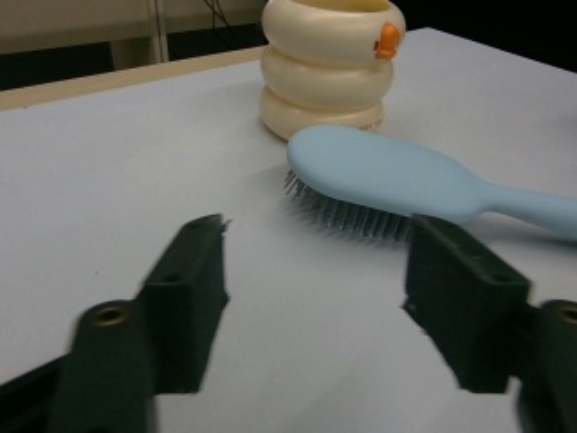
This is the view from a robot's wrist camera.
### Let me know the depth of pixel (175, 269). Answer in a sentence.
The range from the camera to pixel (175, 269) is 73 mm.

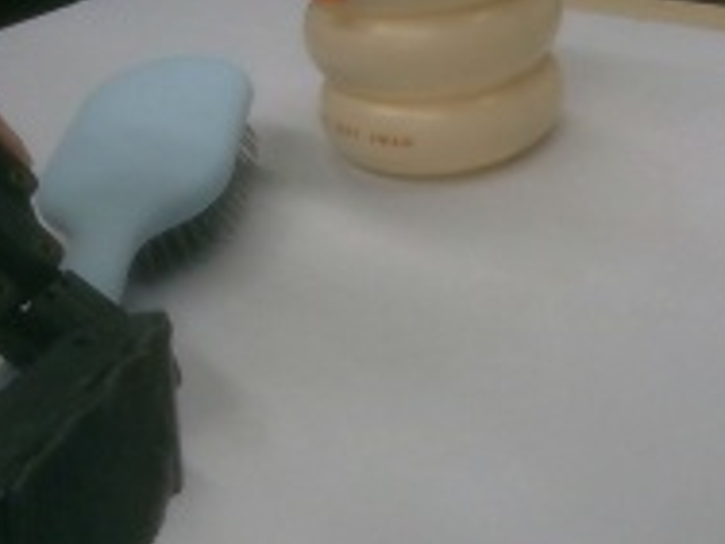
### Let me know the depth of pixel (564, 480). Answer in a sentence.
The range from the camera to pixel (564, 480) is 204 mm.

